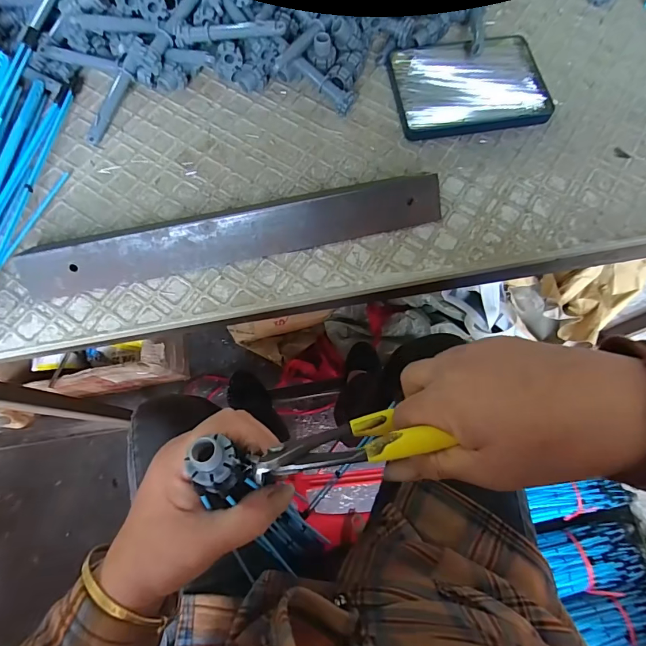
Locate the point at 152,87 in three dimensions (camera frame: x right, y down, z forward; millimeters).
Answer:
(-154, -213, 359)

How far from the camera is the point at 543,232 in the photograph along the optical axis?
31.4 cm

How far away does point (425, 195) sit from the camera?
0.305m

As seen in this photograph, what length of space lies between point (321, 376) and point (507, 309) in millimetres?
468

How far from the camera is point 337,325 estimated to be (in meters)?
0.998

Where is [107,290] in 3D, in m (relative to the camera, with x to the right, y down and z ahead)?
(-0.165, -0.025, 0.302)

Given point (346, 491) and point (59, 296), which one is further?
point (346, 491)

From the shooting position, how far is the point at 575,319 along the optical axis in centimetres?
76.7

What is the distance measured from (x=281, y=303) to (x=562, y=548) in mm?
924

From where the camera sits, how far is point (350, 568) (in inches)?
13.48

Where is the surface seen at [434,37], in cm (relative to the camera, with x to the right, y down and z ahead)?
(10.1, -26.0, 36.1)

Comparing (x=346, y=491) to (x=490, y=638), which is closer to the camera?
(x=490, y=638)

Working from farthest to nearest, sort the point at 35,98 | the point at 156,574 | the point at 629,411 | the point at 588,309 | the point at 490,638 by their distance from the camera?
the point at 588,309
the point at 35,98
the point at 490,638
the point at 156,574
the point at 629,411

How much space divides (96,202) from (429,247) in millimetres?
274

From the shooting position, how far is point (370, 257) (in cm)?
31.1

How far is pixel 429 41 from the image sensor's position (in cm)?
36.1

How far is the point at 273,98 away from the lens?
0.358 meters

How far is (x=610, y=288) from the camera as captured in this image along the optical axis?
77.6cm

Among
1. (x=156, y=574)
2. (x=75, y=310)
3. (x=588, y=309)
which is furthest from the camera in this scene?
(x=588, y=309)

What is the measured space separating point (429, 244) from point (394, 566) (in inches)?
11.05

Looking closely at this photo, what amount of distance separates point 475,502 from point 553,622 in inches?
4.22

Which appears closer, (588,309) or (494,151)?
(494,151)

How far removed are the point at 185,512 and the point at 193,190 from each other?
0.804 ft
